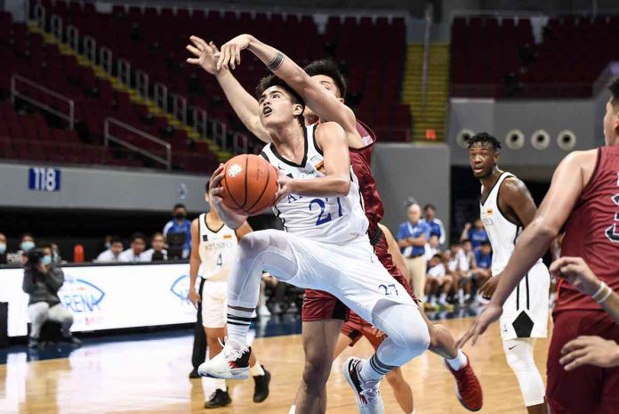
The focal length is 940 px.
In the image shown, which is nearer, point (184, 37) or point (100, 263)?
point (100, 263)

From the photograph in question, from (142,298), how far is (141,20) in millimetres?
14739

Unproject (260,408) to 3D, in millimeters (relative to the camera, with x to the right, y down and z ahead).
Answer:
(-420, 1708, 7965)

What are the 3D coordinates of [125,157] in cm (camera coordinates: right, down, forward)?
(-370, -100, 1888)

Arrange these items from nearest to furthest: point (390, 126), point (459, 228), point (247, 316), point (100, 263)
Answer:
point (247, 316) < point (100, 263) < point (390, 126) < point (459, 228)

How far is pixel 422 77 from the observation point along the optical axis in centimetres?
2669

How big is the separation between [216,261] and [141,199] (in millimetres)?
10648

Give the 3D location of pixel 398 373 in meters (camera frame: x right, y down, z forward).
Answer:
(0.65, 1.20, 6.79)

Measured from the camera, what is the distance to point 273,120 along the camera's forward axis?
5047mm

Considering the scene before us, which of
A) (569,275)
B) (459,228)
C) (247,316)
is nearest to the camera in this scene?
(569,275)

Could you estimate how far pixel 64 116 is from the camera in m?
19.1

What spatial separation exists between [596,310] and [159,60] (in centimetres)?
2191

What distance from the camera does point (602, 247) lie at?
356cm

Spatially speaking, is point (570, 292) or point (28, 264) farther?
point (28, 264)

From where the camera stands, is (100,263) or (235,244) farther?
(100,263)

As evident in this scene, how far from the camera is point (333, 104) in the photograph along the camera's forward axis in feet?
16.9

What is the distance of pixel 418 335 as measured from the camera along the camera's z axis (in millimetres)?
4914

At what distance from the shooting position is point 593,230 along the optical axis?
11.7 feet

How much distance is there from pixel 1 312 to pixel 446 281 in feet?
33.3

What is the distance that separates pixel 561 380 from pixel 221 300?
5.22 meters

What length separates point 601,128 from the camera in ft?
75.2

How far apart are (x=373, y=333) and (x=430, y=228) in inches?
476

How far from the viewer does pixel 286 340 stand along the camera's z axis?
12.9 metres
